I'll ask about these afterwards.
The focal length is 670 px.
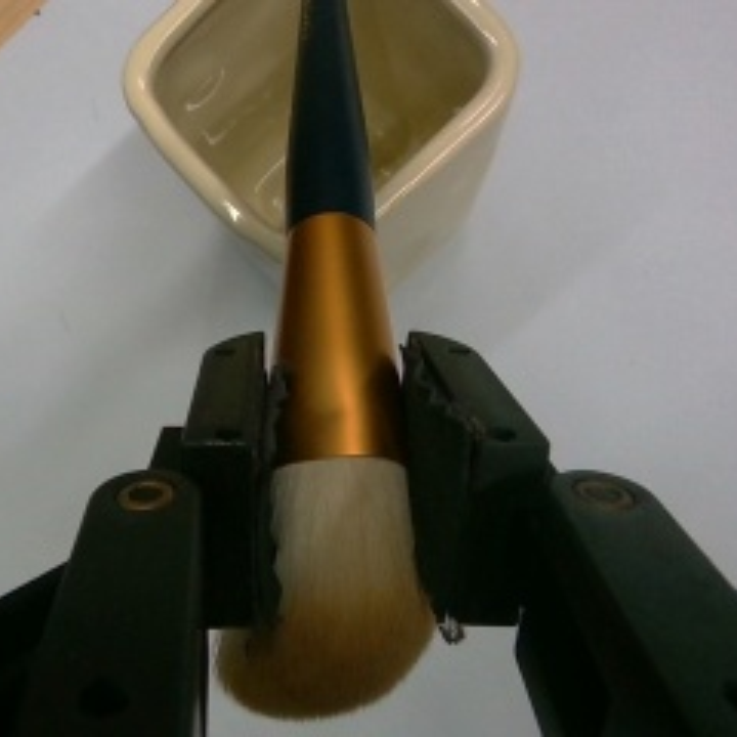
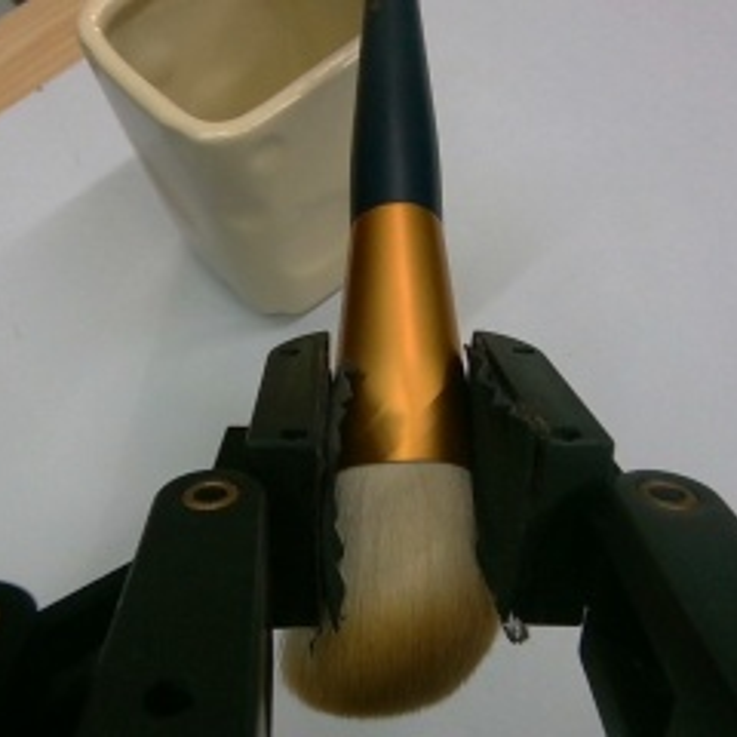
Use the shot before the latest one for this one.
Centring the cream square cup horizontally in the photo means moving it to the right.
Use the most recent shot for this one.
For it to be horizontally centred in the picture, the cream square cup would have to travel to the right.
